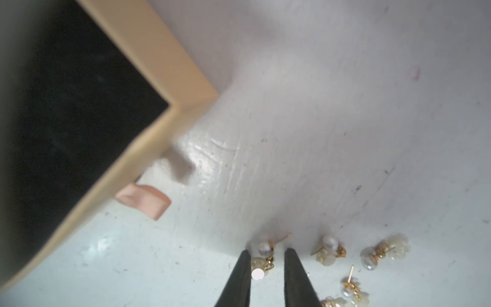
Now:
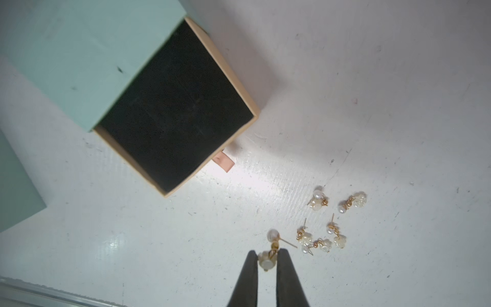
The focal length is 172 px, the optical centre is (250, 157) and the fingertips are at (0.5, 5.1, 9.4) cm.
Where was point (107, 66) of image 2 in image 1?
out of view
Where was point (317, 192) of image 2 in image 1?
[329, 237]
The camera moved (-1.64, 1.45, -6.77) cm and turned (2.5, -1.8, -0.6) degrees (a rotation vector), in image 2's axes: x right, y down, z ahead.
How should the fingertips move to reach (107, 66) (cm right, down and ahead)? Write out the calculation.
Same point in image 1: out of view, so can't triangulate
Depth ≈ 9.4 cm
Right of the camera ≈ -7.9 cm
Down from the camera ≈ -4.6 cm
From the fingertips = (right, down, depth) - fingertips = (-7.9, -4.6, 9.4) - (0.5, 5.1, 9.4) = (-8.4, -9.7, 0.0) cm
Is that point where the fingertips would close? no
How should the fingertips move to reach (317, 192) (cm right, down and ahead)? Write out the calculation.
Same point in image 1: (329, 237)
Lens distortion: small
Without the rotation = (329, 237) rotated by (-2.5, 1.8, 0.6) degrees = (337, 249)
Disparity in y = 249 - 192 = 57 px
Pixels from centre = 249 - 157 = 92 px
Depth = (focal length × move down - pixels from centre × move ahead) / disparity = (172 × 1.45 - 92 × (-6.77)) / 57 = (249.4 - (-622.84)) / 57 = 872.24 / 57 = 15.3 cm
Right of the camera ≈ 5.9 cm
Down from the camera ≈ 2.8 cm
From the fingertips = (right, down, depth) - fingertips = (5.9, 2.8, 15.3) - (0.5, 5.1, 9.4) = (5.4, -2.3, 5.9) cm
Is that point where the fingertips would close? no
